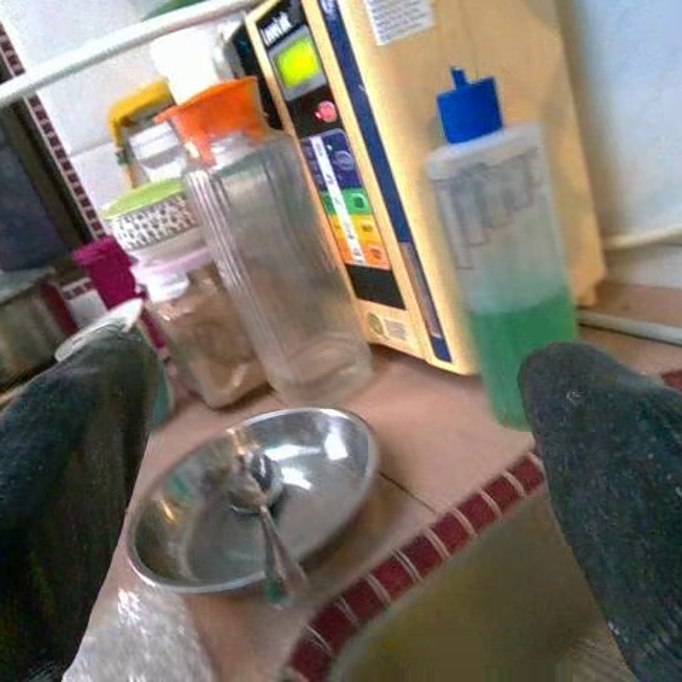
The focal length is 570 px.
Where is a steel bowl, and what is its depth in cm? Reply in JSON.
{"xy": [191, 543], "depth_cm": 36.1}
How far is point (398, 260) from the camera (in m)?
0.38
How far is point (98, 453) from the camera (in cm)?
7.4
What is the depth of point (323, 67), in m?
0.35
